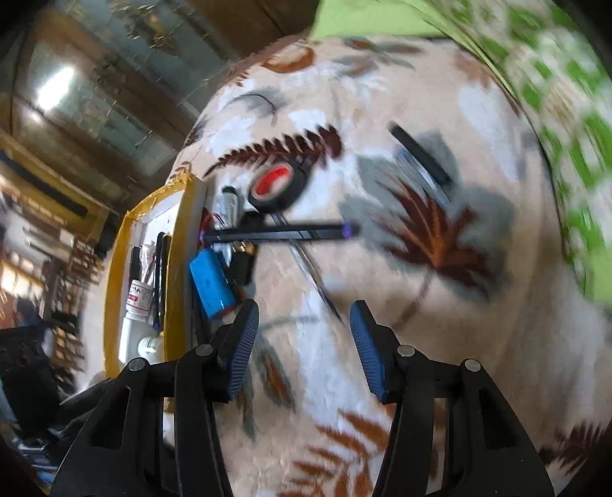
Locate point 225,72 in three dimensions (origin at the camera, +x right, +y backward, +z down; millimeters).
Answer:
(-386, -879, -884)

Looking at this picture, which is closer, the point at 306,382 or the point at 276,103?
the point at 306,382

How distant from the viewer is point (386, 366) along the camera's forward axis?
0.073 m

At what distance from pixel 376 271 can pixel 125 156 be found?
6.645 ft

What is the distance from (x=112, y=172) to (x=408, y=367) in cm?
236.0

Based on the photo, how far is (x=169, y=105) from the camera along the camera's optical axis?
102.3 centimetres

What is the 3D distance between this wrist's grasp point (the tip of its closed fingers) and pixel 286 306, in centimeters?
5.4

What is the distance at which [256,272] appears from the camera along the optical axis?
0.689ft

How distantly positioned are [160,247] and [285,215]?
0.200 metres

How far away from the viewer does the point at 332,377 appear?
14.2 cm

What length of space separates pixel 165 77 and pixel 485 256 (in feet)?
4.770

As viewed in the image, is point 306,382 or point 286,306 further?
point 286,306

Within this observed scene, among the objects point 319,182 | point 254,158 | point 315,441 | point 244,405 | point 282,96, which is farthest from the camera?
point 282,96

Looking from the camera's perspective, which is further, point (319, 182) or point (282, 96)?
point (282, 96)

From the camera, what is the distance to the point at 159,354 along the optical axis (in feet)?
0.617

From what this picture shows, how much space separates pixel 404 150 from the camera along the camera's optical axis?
0.574ft

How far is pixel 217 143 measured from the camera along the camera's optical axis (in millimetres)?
345

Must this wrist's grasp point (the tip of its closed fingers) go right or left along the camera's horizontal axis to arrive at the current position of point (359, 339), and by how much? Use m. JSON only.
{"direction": "right", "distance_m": 0.025}

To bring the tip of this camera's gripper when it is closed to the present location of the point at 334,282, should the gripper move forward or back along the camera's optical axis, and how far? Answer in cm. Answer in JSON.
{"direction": "forward", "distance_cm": 3.9}

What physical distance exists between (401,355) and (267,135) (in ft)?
0.941

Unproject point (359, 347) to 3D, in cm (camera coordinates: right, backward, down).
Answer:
(2.6, -10.1, 4.5)

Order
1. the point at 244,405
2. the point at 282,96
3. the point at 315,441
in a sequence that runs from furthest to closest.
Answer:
1. the point at 282,96
2. the point at 244,405
3. the point at 315,441

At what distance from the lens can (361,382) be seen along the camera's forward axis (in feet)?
0.435

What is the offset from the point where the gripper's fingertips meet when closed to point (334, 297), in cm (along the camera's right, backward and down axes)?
(2.1, -3.4, -0.3)

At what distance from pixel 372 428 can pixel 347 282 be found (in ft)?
0.343

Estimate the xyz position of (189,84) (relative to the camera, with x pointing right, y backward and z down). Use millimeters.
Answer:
(-607, -918, -880)

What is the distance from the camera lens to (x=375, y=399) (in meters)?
0.124
